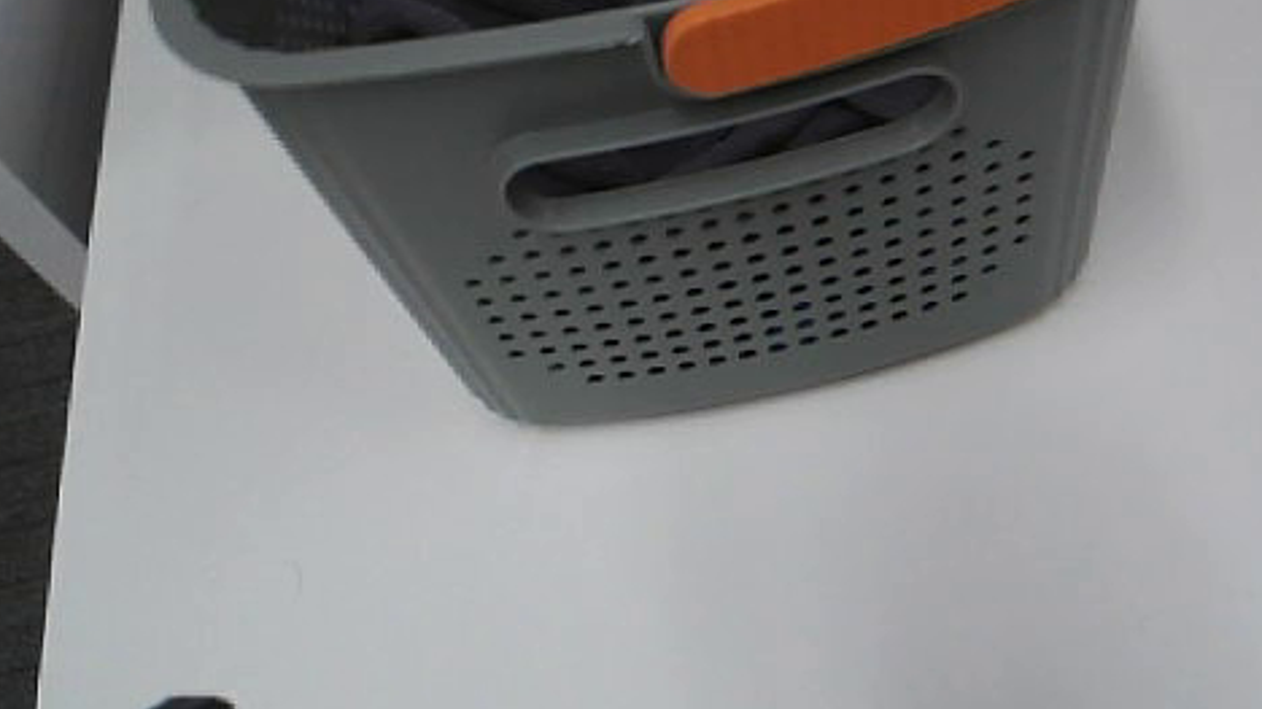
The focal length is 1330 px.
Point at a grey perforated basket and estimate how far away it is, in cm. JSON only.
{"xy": [880, 246], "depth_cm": 39.8}
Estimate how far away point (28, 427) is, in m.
1.362
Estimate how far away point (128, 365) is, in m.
0.522
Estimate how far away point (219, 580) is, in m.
0.470
